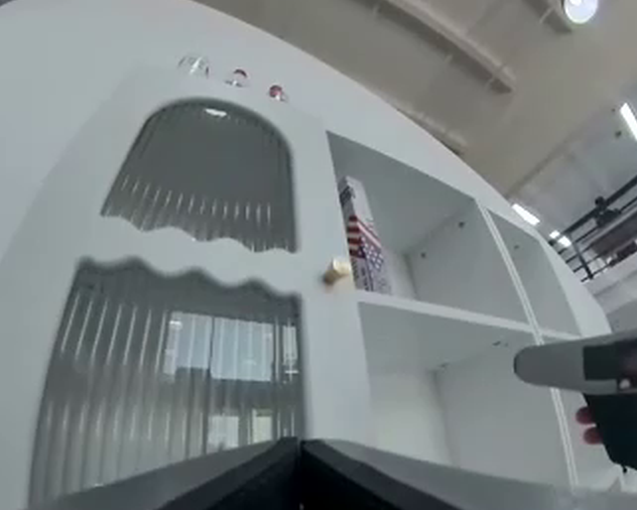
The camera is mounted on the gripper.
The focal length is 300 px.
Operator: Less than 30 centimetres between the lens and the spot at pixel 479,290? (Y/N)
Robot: N.
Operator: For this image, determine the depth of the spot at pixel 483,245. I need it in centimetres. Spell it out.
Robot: Sixty centimetres.
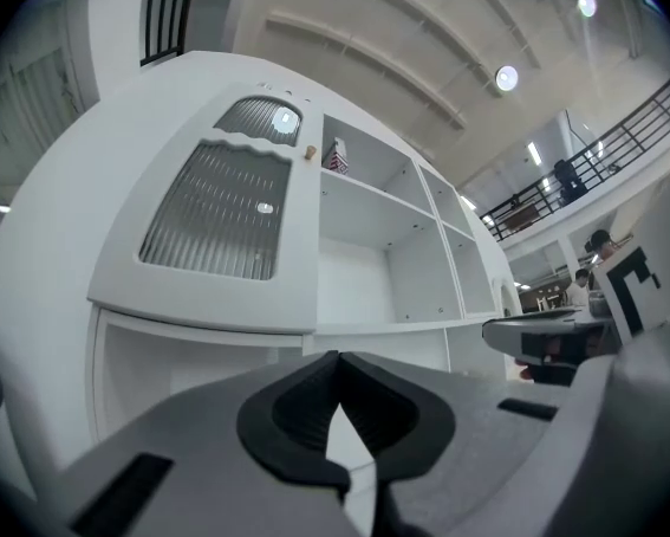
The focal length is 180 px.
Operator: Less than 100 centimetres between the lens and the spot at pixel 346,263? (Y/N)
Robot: Y.
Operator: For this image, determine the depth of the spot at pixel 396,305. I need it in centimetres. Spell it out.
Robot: Sixty-one centimetres.
